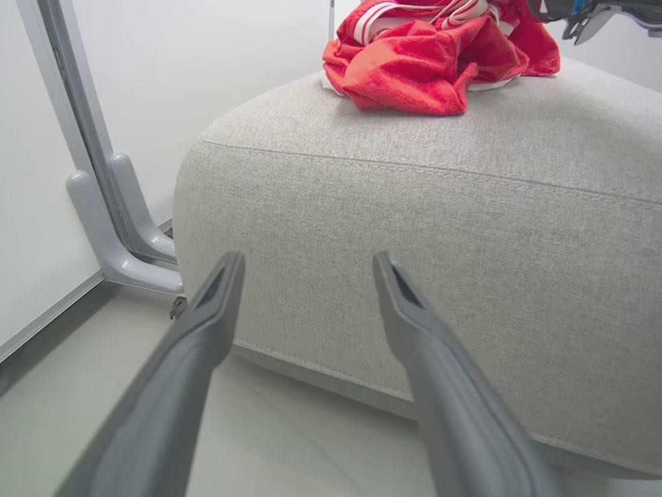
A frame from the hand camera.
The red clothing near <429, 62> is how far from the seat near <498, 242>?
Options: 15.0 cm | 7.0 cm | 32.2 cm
15.0 cm
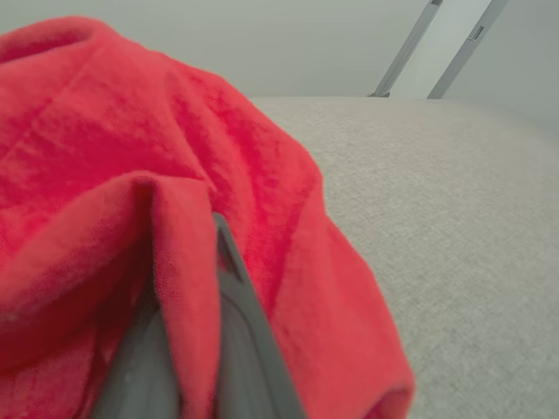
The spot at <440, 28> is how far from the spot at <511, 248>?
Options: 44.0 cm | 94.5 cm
94.5 cm
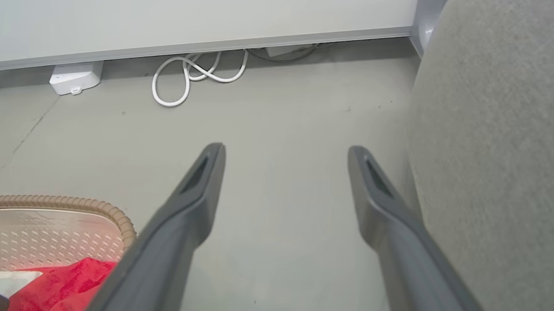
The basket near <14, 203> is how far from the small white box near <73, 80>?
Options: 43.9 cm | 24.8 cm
43.9 cm
